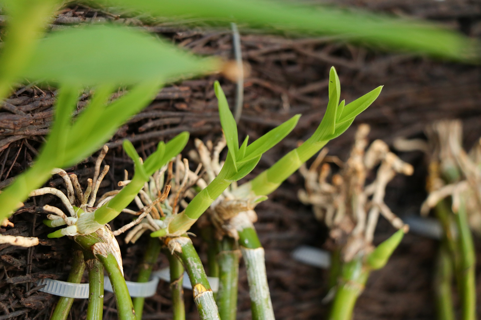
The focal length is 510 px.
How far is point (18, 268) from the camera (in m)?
0.208
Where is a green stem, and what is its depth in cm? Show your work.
Location: (285, 166)
Opposite edges: (253, 191), (327, 140)
Size in the image = sqrt((327 - 253)**2 + (191 - 140)**2) = 90 px
Real size ~ 3.9 cm
Distance from the camera = focal length * real size / size in the image = 510 * 3.9 / 90 = 22.1 cm
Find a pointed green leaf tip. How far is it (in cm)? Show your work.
Location: (227, 123)
Opposite edges: (217, 81), (236, 170)
Size in the image = sqrt((236 - 217)**2 + (170 - 81)**2) = 91 px
Real size ~ 3.2 cm
Distance from the camera = focal length * real size / size in the image = 510 * 3.2 / 91 = 17.9 cm
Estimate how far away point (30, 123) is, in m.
0.208
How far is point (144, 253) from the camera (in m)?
0.249
